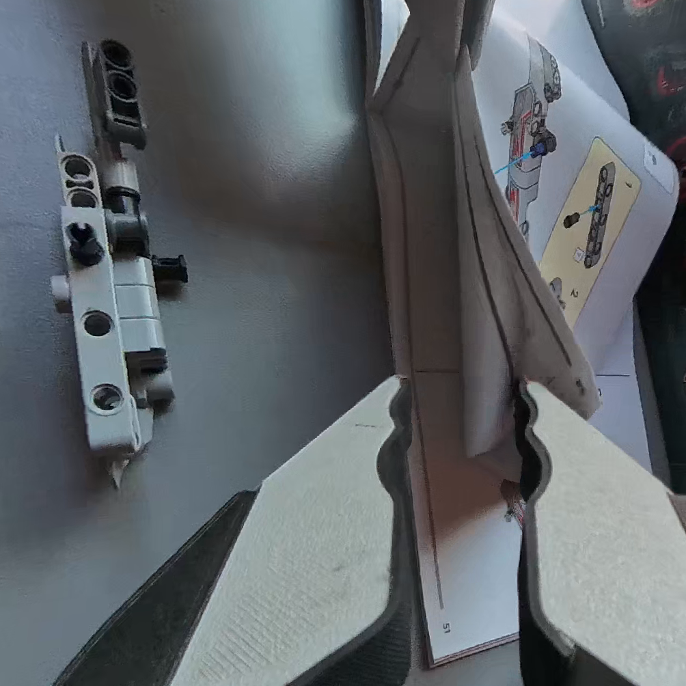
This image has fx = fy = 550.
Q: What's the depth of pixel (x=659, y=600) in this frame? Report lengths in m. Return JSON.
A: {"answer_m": 0.062}
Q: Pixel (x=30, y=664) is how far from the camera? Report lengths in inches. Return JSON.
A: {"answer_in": 5.3}
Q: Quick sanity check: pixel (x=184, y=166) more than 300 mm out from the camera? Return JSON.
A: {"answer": false}
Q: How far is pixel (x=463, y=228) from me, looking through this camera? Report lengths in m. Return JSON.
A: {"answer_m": 0.154}
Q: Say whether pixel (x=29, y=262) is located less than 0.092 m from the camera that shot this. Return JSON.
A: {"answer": false}
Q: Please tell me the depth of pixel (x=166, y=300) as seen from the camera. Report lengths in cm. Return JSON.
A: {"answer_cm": 17.3}
